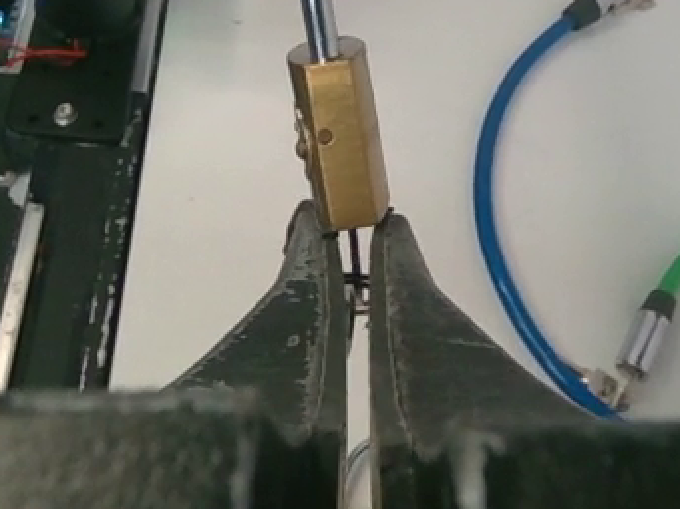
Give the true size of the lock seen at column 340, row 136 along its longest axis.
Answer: That's around 2.6 cm.
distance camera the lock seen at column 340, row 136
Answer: Looks like 12.7 cm.
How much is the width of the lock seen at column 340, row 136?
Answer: Something like 1.1 cm.
